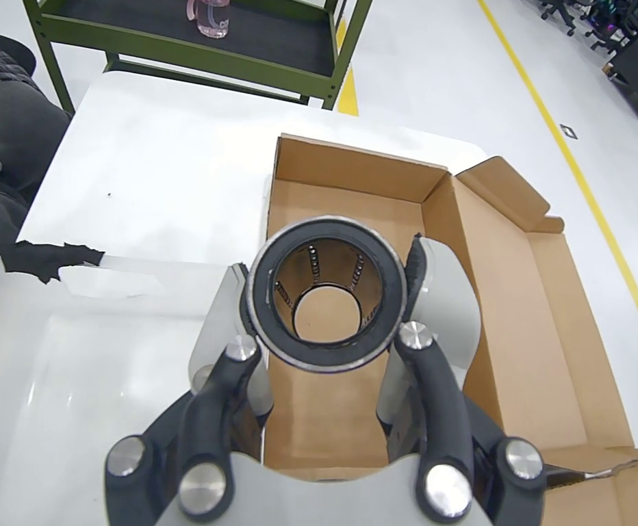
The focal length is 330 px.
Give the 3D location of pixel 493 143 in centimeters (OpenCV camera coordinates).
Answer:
(89.1, -61.8, 161.7)

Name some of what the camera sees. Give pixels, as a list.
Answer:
- bearing sleeve [326,265]

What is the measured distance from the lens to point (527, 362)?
0.325 m

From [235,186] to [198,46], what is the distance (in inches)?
19.75

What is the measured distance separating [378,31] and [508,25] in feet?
4.988

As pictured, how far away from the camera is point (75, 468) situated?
25.1cm

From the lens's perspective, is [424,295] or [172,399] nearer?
[424,295]

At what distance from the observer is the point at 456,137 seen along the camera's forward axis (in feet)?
5.098

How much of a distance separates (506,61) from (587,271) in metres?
1.665

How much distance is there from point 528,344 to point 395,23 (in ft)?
7.433

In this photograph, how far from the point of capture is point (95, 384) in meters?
0.280

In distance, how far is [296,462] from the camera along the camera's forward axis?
0.918ft

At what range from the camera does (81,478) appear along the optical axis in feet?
0.816

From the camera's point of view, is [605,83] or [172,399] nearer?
[172,399]

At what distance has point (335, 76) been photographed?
74.6 centimetres

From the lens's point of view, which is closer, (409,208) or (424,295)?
(424,295)

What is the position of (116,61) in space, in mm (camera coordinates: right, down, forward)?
(-641, -632, 1031)

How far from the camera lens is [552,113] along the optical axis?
197.2cm
